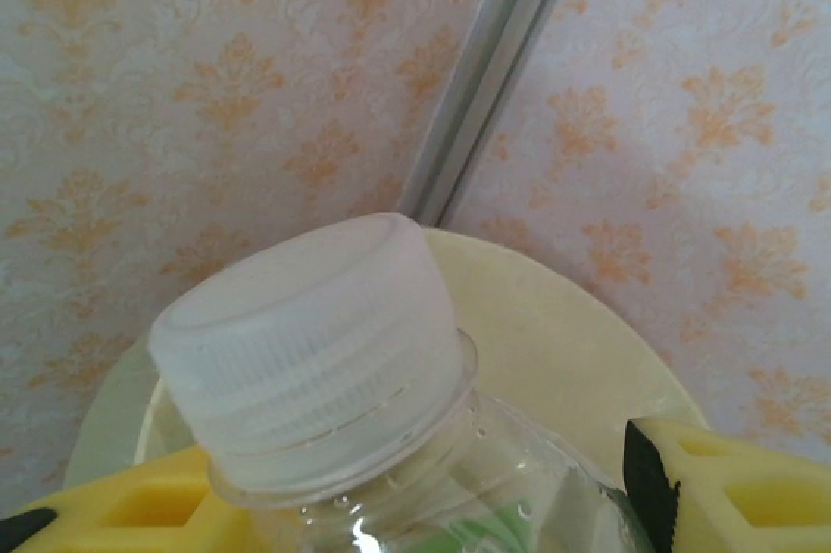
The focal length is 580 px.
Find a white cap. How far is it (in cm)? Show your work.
Position in the image: (312, 361)
Endpoints: (187, 423), (450, 304)
Size in pixels = √((450 − 187)² + (423 − 304)²) = 289 px
Actual size ≈ 3.4 cm
Depth = focal length × actual size ÷ size in pixels = 580 × 3.4 ÷ 289 = 6.8 cm
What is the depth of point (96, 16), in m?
0.215
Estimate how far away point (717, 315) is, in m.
0.374
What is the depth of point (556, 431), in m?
0.364
